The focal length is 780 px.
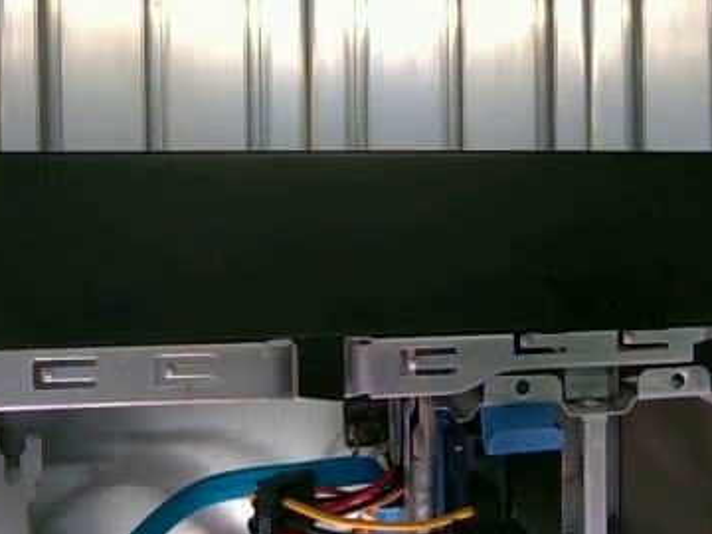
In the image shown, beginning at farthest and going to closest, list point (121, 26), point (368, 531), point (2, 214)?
point (121, 26) > point (368, 531) > point (2, 214)

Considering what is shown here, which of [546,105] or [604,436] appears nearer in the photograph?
[604,436]

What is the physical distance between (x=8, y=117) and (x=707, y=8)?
0.29m

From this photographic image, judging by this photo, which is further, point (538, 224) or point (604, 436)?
point (604, 436)

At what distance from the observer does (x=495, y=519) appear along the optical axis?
0.17 m

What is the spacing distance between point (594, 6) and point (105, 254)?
25.4cm

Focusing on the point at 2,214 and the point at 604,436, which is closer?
the point at 2,214

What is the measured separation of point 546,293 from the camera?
153 millimetres

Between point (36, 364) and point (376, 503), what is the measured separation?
9.8 cm

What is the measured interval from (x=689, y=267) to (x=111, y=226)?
0.11 m

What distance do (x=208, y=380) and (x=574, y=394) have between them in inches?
3.07

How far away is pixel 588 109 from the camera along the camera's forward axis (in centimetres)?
32.6

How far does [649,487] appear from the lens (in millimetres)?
297

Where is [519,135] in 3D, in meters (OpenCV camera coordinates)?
(0.070, -0.056, 0.326)

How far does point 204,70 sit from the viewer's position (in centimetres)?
32.0

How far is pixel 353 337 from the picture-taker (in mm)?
156

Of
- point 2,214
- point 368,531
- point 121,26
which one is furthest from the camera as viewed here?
point 121,26

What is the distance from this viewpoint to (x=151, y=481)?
32.9 centimetres

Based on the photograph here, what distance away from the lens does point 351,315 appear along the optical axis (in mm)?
152

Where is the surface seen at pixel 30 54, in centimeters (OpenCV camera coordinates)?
(-12.7, -8.4, 31.8)

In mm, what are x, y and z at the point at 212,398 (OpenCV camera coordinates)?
(-27, 25, 156)

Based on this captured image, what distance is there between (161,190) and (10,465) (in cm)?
16.1

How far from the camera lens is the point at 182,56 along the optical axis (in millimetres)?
320
